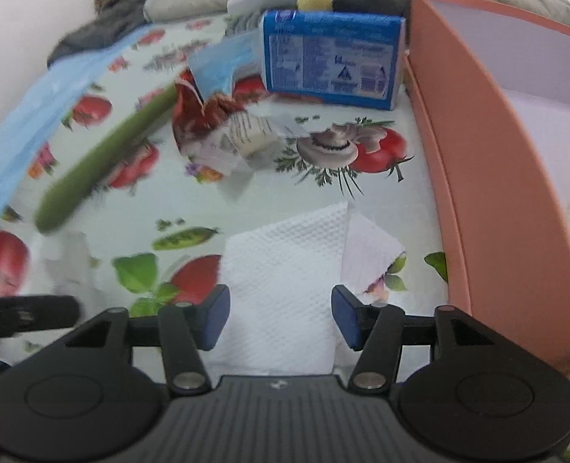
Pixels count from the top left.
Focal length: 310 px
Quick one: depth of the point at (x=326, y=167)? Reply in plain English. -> Looking through the camera, the point at (x=326, y=167) is about 263 mm away.
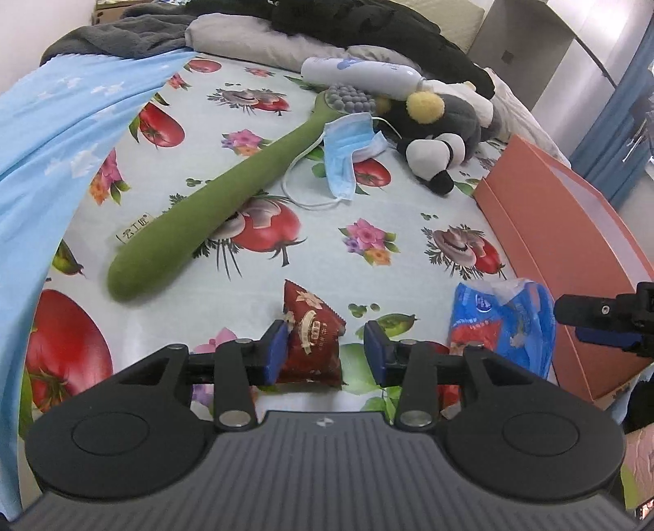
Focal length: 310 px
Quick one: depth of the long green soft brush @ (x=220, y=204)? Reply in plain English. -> Looking through the camera, the long green soft brush @ (x=220, y=204) is about 223 mm away.
